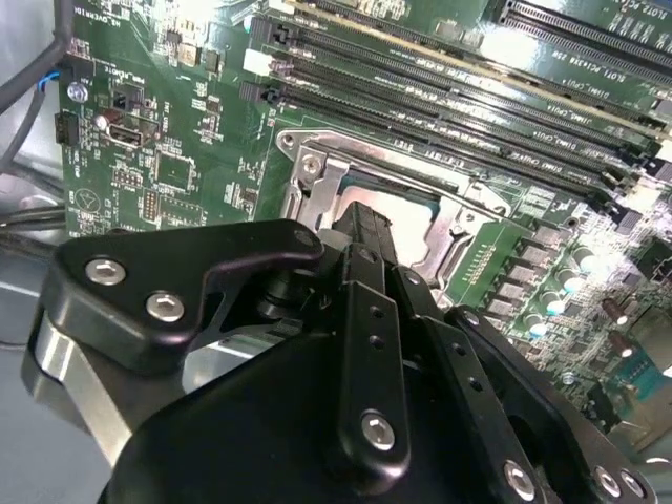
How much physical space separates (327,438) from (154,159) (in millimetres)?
159

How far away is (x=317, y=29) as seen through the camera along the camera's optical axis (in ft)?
0.482

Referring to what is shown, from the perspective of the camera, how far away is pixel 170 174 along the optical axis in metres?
0.186

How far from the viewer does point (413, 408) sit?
80 mm

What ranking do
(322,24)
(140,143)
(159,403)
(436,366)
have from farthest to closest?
(140,143), (322,24), (436,366), (159,403)

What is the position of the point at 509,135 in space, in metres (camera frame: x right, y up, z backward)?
(0.069, 0.045, -0.162)

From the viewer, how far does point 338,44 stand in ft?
0.491

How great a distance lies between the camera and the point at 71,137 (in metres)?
0.178

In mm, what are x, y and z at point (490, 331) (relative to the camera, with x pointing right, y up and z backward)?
(44, -23, -117)

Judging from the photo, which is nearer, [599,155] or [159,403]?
[159,403]

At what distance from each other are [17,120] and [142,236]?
0.169 m

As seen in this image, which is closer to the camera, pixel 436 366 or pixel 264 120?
pixel 436 366

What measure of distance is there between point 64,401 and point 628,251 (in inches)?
8.41

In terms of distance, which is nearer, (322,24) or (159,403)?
(159,403)

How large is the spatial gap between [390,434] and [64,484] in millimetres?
157

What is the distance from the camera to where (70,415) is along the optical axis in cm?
7.6

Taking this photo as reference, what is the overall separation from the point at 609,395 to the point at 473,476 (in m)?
0.202

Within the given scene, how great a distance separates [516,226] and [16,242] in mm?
265

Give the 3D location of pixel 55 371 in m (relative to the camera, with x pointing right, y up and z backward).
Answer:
(-0.049, -0.021, -0.072)

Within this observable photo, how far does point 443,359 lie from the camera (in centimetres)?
8.8

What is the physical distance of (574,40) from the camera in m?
0.135

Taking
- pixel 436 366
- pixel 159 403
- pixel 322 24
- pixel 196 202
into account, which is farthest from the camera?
pixel 196 202

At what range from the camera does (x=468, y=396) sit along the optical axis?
0.079 meters
